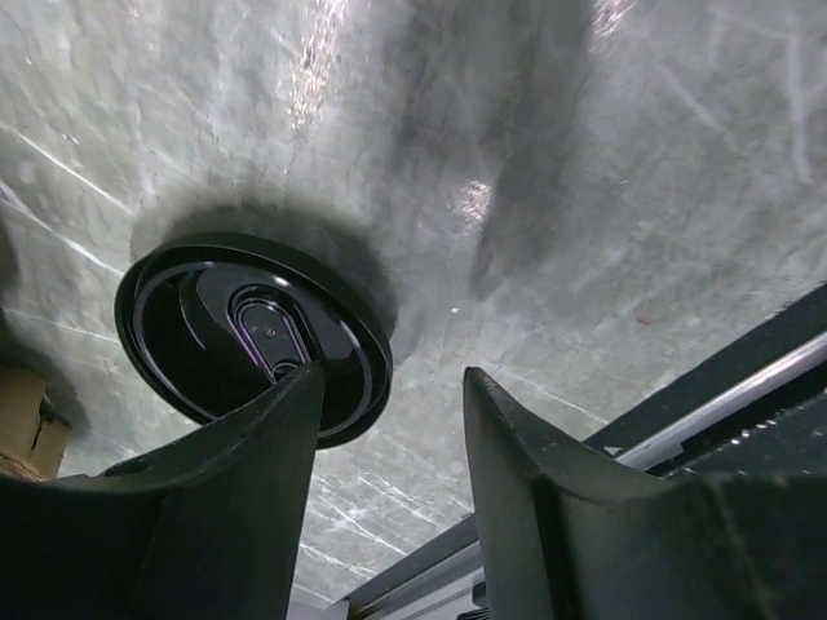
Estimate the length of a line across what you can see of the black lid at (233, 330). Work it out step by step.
Physical size ~ 8.3 cm
Edges: (115, 306), (391, 363)
Size in the image = sqrt((391 - 115)**2 + (363 - 306)**2) = 282 px
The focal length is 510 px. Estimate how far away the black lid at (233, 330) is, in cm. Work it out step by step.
Distance from the camera = focal length * physical size / size in the image = 510 * 8.3 / 282 = 15.0 cm
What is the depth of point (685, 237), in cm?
13.6
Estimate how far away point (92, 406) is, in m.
0.245
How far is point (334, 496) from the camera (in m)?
0.278
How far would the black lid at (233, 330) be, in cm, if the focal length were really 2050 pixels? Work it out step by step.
Distance from the camera = focal length * physical size / size in the image = 2050 * 8.3 / 282 = 60.3 cm
